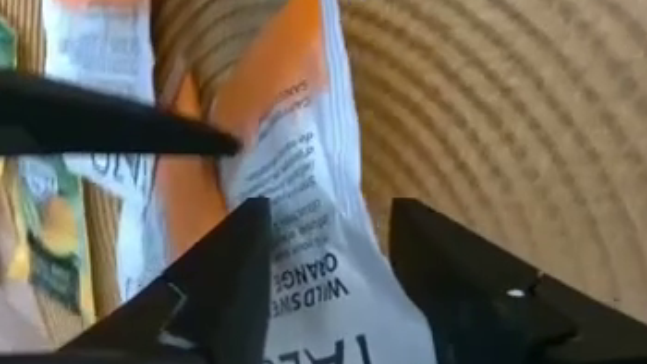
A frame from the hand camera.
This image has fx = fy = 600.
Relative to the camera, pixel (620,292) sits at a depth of 0.102 m.
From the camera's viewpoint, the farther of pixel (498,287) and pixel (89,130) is pixel (89,130).
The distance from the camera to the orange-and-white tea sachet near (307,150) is 0.106 m.
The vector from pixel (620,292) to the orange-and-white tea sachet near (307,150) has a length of 0.056 m.
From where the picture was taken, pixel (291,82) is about 0.110 m away.
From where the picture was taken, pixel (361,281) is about 0.101 m away.
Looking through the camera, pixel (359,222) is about 0.100 m away.
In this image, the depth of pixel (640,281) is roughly 0.099 m.
